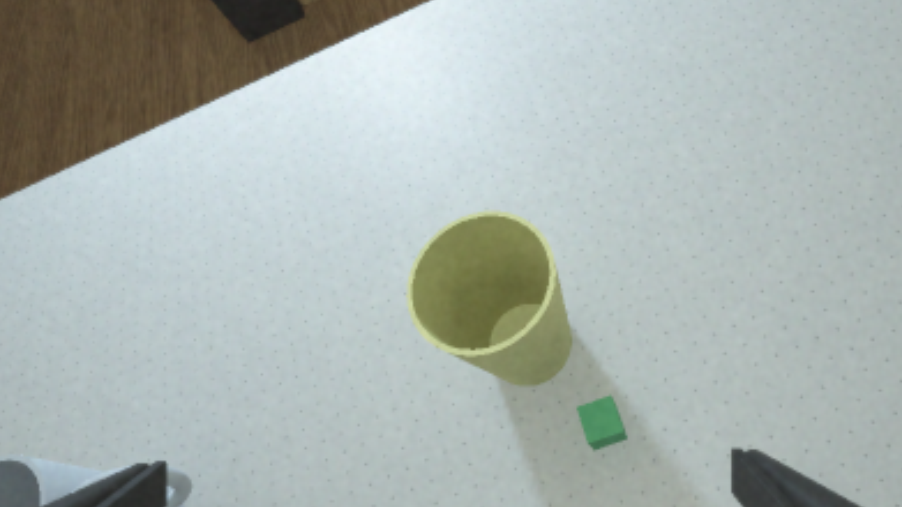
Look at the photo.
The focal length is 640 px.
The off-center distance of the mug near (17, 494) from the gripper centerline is 28.1 cm left.
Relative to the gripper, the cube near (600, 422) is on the right.
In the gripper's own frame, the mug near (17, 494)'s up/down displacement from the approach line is 12.6 cm down.
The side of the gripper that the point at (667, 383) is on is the right.
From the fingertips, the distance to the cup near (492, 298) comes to 29.9 cm.
